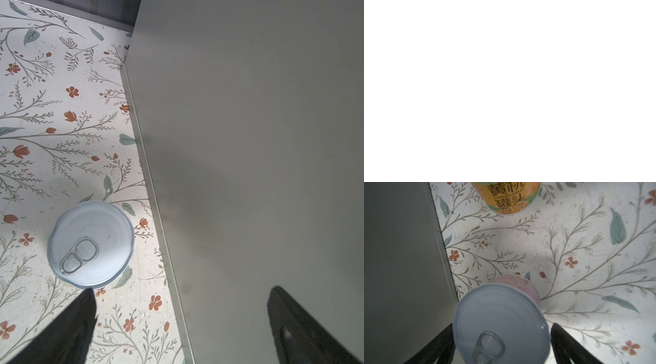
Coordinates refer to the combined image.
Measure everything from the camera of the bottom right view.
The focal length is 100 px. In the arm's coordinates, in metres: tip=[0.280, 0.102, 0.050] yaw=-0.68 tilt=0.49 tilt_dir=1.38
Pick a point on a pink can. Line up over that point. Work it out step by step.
Pink can: pixel (501, 312)
Going straight down, the gripper lands at: (503, 329)
Offset right in the picture ≈ 0.003 m
Offset up in the picture ≈ 0.022 m
Picture right, in the arm's axes = (cos(yaw), sin(yaw)) = (cos(-0.68), sin(-0.68)) = (0.778, -0.629)
Picture up, in the arm's axes = (-sin(yaw), cos(yaw)) = (0.629, 0.778)
Move = offset right · picture right + offset up · picture up = 0.003 · (0.778, -0.629) + 0.022 · (0.629, 0.778) = (0.016, 0.015) m
Target = tip + move = (0.280, 0.102) + (0.016, 0.015) = (0.296, 0.117) m
Distance to move = √(0.016² + 0.015²) = 0.022 m
Lined up before moving (within 0.02 m)? 0.022 ≥ 0.02, so no
